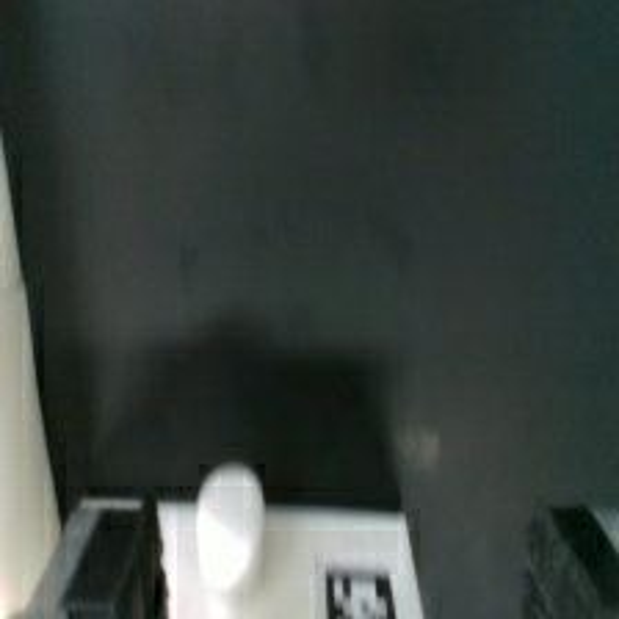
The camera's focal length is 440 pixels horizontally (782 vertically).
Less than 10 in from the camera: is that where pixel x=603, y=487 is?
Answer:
Yes
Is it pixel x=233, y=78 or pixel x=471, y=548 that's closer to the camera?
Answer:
pixel x=233, y=78
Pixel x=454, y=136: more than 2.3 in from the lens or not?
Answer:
Yes
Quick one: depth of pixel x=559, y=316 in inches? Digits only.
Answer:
5.5
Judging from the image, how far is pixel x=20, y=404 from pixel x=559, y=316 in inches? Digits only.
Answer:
6.6
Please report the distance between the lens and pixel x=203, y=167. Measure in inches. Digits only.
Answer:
5.1
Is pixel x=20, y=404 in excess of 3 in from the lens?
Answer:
Yes
